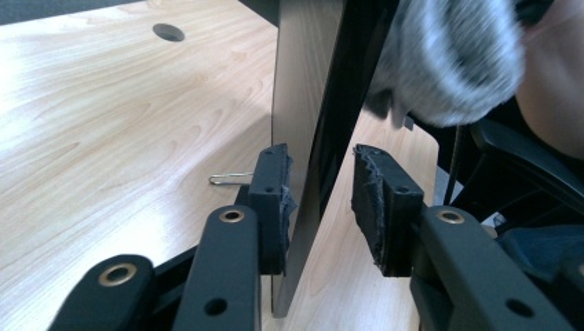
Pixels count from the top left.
[INFO] the small metal clip at pixel (229, 179) depth (m): 0.350
[INFO] pixel (438, 228) range from camera (m): 0.067
[INFO] straight-line distance pixel (438, 228) to the small metal clip at pixel (229, 179) (m): 0.301
[INFO] pixel (94, 175) depth (m): 0.285
[INFO] Distance (pixel (237, 237), pixel (94, 175)) (m): 0.283
[INFO] pixel (237, 237) camera range (m): 0.065
